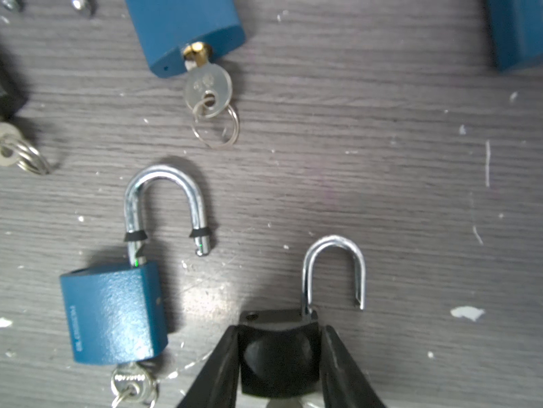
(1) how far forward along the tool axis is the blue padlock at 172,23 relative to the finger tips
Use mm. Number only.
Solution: 37
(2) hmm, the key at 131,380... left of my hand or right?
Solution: left
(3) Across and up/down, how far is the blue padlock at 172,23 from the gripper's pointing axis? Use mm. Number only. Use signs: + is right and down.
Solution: [-36, -105]
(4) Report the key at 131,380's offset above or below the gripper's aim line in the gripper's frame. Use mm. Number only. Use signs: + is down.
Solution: +18
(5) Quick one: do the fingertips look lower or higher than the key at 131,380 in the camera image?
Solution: higher
